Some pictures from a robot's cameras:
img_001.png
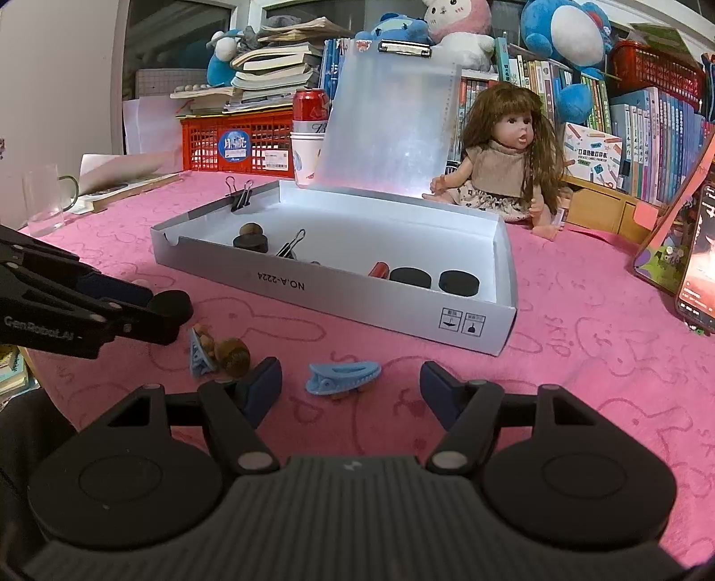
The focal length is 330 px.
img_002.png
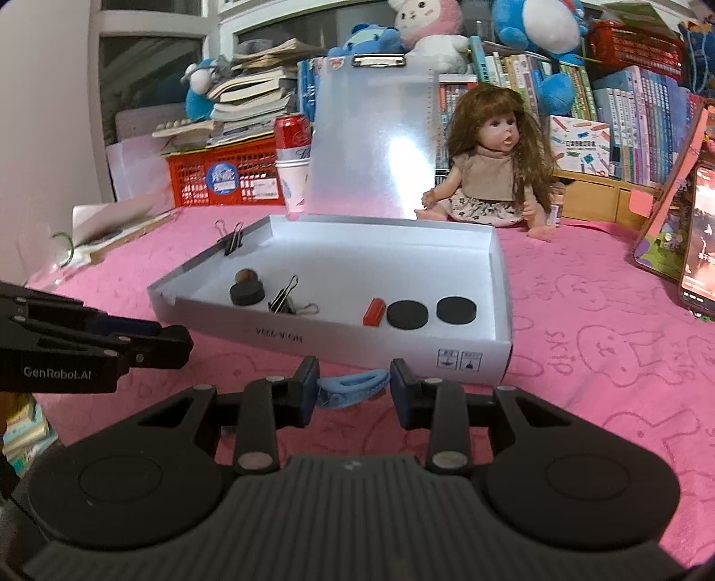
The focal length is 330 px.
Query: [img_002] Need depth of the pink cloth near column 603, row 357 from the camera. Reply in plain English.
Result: Roughly 0.197 m from the viewpoint.
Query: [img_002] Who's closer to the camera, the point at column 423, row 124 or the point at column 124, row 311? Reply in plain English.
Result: The point at column 124, row 311 is nearer the lens.
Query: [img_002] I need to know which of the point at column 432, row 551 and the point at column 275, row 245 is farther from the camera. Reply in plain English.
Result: My answer is the point at column 275, row 245.
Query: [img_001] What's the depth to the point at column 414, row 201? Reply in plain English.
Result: That's 0.393 m.
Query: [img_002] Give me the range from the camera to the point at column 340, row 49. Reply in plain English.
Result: Estimated at 0.555 m.
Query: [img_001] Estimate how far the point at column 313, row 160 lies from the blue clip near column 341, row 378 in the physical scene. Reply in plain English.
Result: About 0.503 m, straight-line.
